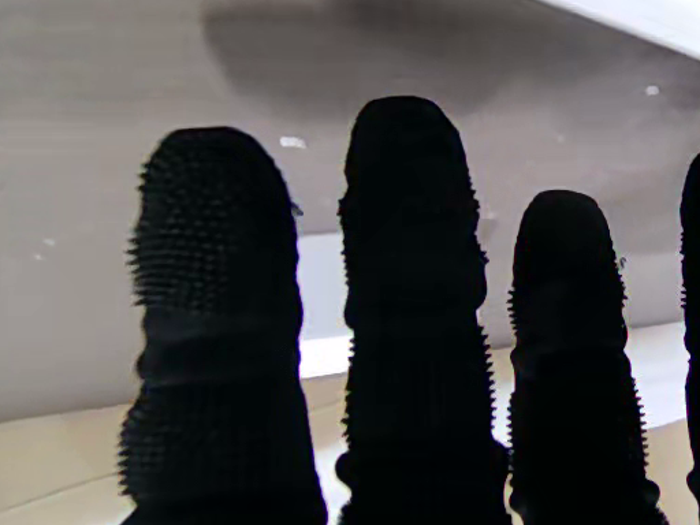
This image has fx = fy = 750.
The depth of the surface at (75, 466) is 51.7 cm.
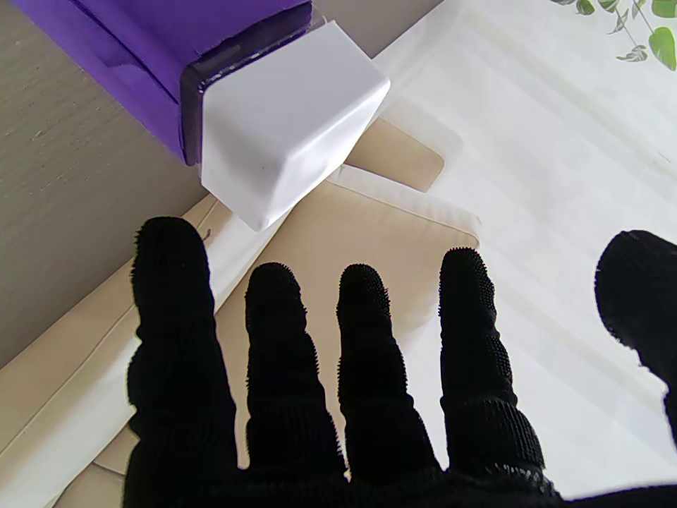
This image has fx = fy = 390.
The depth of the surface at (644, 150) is 56.2 cm.
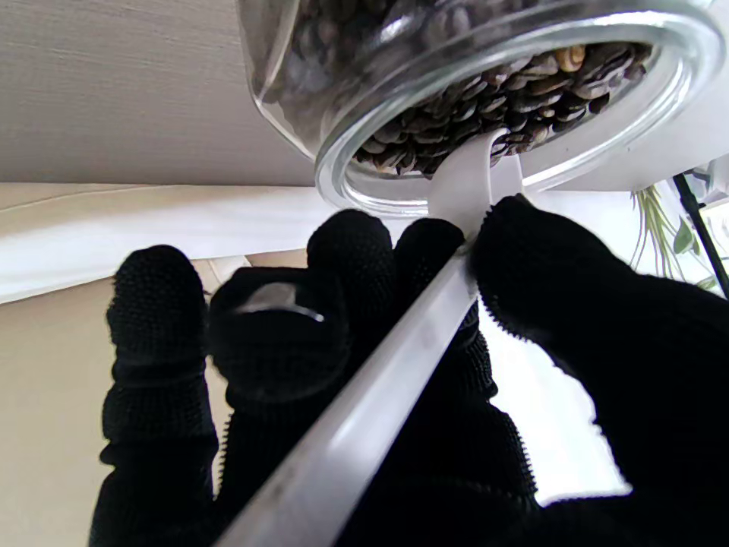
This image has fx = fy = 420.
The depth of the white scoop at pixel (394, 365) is 7.0 cm.
